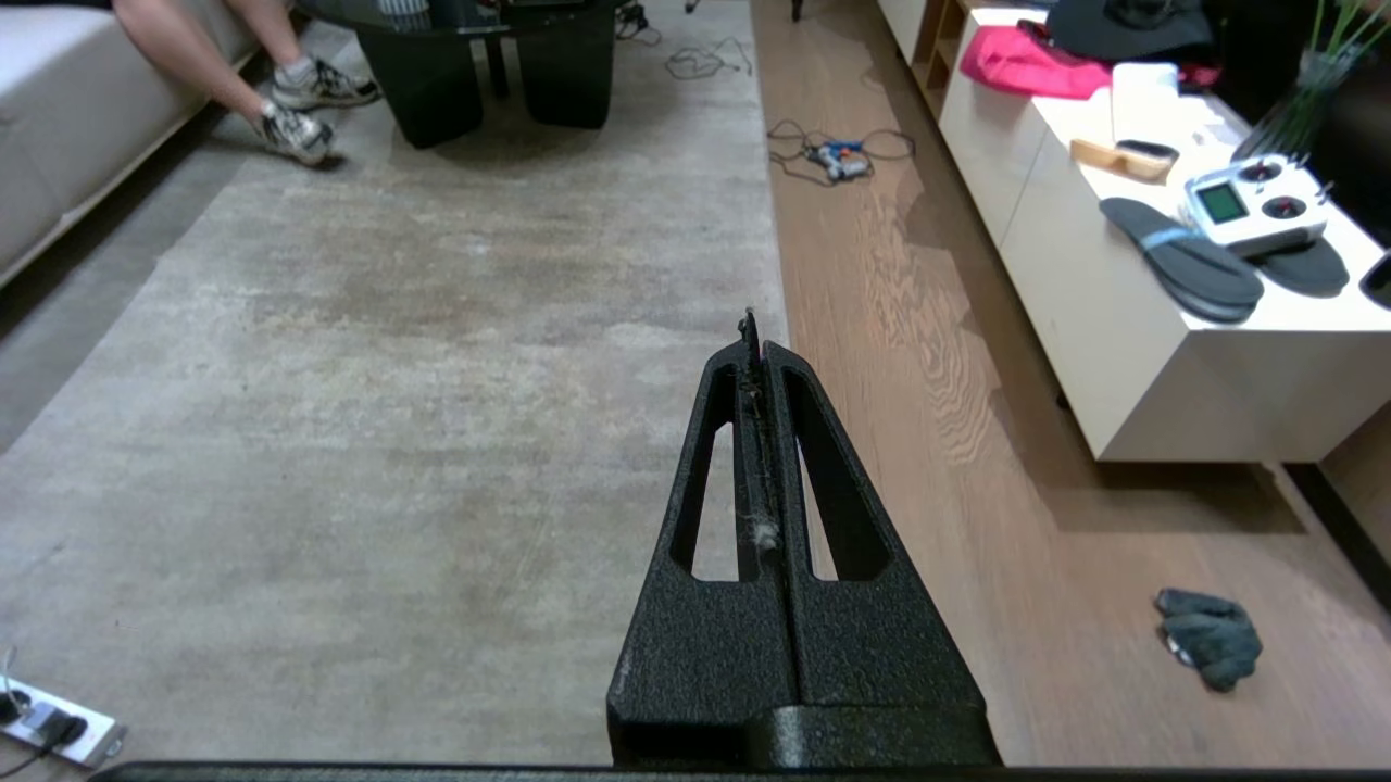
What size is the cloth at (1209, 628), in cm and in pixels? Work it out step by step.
Physical size ≈ 11.5 cm
Edges: (1180, 661), (1233, 602)
Size in the image = √((1233 − 1180)² + (661 − 602)²) = 79 px
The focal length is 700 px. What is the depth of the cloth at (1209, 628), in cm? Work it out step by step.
Depth = focal length × physical size ÷ size in the image = 700 × 11.5 ÷ 79 = 101.9 cm
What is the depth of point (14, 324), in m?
1.455
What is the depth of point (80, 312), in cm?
148.2
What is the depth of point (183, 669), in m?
1.000
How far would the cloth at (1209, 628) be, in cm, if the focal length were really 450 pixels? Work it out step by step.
Depth = focal length × physical size ÷ size in the image = 450 × 11.5 ÷ 79 = 65.5 cm
